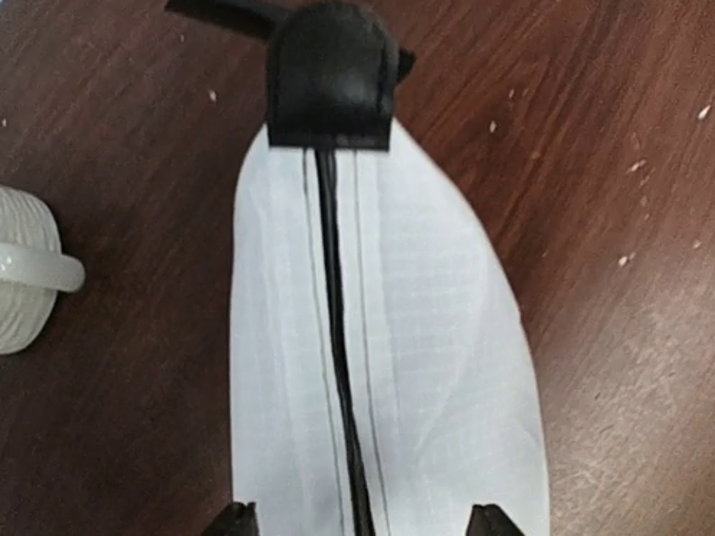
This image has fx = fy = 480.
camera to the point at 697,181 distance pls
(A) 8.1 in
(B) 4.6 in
A
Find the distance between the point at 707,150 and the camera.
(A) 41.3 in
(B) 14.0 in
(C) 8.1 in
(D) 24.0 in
C
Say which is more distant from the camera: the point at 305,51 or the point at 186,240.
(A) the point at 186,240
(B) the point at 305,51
A
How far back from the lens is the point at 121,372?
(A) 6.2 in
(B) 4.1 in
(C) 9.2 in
C
